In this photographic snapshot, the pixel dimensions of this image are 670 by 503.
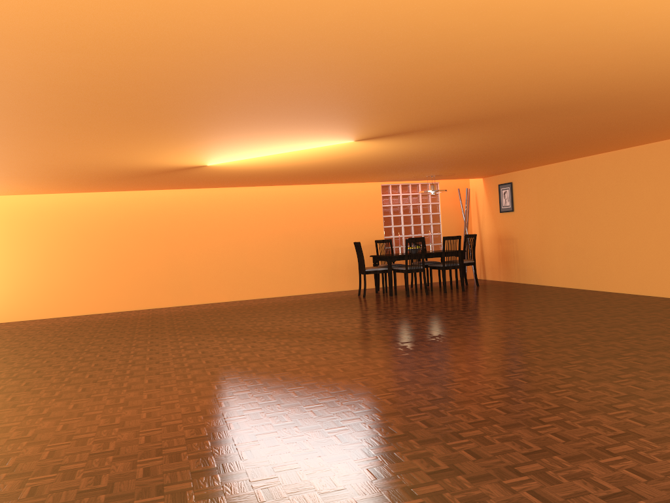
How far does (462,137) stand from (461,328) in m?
1.72

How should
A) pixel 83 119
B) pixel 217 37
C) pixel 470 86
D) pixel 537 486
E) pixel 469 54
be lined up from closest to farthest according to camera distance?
pixel 537 486, pixel 217 37, pixel 469 54, pixel 470 86, pixel 83 119

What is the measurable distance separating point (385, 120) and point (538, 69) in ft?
4.32

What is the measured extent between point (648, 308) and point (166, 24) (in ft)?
17.6

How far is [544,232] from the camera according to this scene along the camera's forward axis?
831 centimetres

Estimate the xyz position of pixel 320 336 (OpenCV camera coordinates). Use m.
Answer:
(-0.13, 0.78, 5.32)

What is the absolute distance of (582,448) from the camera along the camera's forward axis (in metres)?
2.33

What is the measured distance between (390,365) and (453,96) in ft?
5.95

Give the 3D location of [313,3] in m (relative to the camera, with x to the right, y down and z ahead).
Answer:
(-0.08, -0.85, 2.00)

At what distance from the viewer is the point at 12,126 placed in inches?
142

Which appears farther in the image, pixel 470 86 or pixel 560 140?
pixel 560 140

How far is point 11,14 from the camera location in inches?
75.8

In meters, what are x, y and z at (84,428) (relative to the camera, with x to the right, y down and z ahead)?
(-1.30, 0.92, 3.00)

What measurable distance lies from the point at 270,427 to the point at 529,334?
9.00ft

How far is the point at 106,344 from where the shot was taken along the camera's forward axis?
5611 mm

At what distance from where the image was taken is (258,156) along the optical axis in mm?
5577

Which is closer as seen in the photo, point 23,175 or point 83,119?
point 83,119

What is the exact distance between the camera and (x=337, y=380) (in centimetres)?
366

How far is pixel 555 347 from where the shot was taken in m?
4.22

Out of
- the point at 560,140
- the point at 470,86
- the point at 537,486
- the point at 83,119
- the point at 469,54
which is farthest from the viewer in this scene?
the point at 560,140

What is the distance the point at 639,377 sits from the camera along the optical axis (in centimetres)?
330

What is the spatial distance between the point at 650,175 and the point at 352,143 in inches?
143

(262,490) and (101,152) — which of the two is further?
(101,152)
